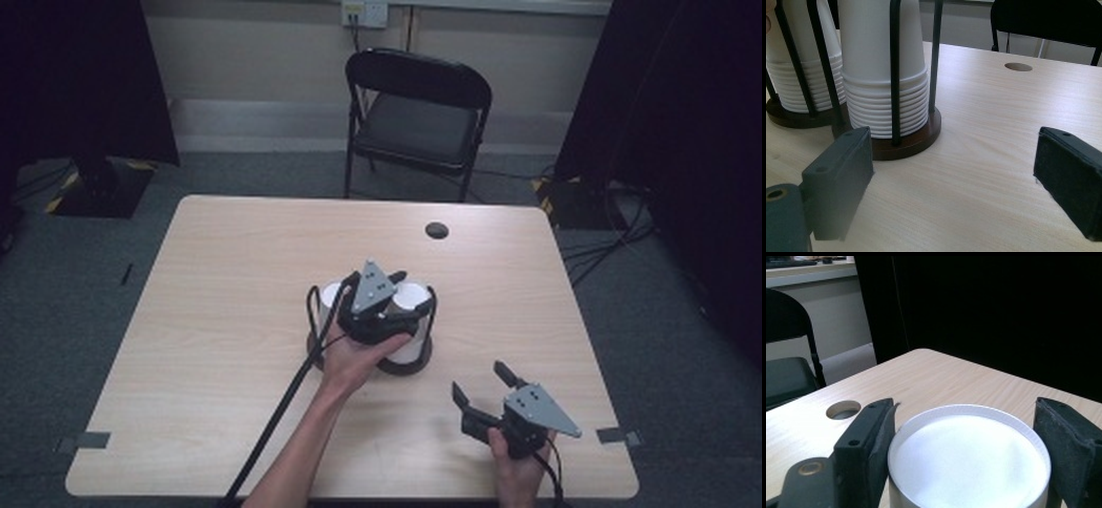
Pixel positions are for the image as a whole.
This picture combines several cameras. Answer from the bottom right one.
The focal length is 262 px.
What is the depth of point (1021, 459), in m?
0.09
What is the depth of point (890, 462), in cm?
8.4
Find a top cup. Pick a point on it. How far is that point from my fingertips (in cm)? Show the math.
Where the fingertips would meet: pixel (962, 418), depth: about 11.4 cm
Top cup: pixel (968, 467), depth: about 8.5 cm
Forward = object depth - fingertip depth = 8.5 - 11.4 = -2.9 cm
Right of the fingertips: about 0.0 cm
Down from the fingertips: about 1.4 cm
Distance = sqrt(forward^2 + right^2 + down^2) = sqrt((-2.9)^2 + 0.0^2 + 1.4^2) = 3.2 cm
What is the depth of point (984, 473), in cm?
8.2
